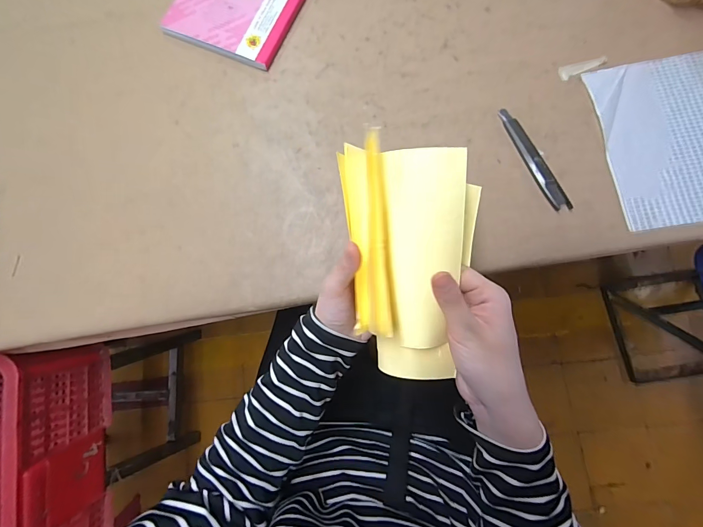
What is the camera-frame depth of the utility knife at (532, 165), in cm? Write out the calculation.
Opposite edges: (501, 109), (564, 209)
True span across the view ≈ 14.1 cm
Span in pixels = √((564 - 501)² + (209 - 109)²) = 118 px
Focal length ≈ 350 px
Depth = focal length · true span / span in pixels = 350 · 14.1 / 118 = 41.8 cm
